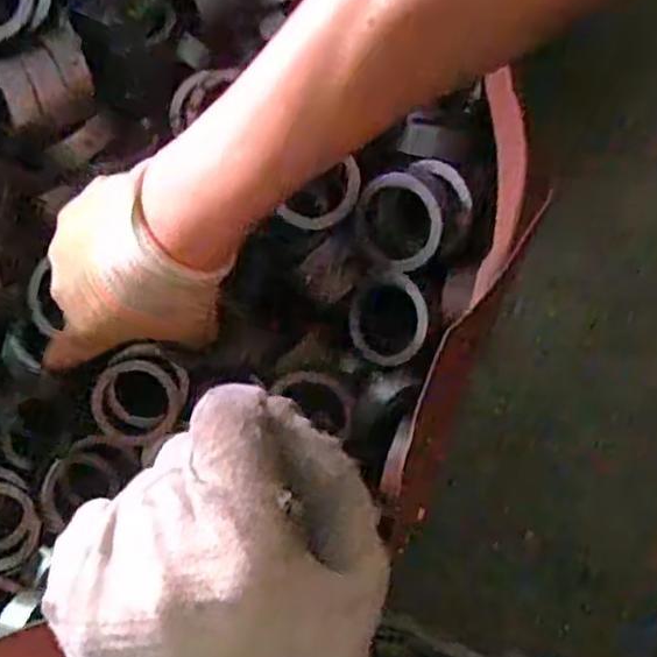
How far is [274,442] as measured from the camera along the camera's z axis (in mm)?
219

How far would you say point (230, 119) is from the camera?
0.35 metres

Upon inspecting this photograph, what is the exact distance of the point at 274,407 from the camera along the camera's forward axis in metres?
0.23

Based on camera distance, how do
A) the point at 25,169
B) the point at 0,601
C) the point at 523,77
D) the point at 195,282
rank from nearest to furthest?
the point at 523,77
the point at 195,282
the point at 0,601
the point at 25,169

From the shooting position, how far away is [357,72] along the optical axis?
0.31 m

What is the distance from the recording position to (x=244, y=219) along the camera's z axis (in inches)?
13.75

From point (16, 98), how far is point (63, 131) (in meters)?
0.03

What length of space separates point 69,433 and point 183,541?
11.32 inches

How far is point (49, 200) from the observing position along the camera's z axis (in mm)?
471

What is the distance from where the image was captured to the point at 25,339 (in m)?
0.45

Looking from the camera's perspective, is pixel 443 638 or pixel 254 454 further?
pixel 443 638

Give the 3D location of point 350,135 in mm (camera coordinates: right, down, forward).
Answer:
(6, -74, 329)

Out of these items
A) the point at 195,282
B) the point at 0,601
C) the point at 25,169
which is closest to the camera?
the point at 195,282

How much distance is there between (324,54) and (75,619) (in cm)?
21.3

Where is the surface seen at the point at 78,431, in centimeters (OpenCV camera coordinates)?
(-15.4, 6.3, 47.0)

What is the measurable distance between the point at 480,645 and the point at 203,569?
44.0cm

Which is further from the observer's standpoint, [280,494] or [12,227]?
[12,227]

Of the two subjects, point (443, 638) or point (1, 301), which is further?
point (443, 638)

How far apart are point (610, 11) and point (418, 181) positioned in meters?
0.16

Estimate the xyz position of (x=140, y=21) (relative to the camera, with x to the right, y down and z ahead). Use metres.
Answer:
(-0.113, -0.178, 0.483)

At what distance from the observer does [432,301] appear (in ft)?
1.51

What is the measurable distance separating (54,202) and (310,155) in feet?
0.69

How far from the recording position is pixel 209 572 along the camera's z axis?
0.20 meters
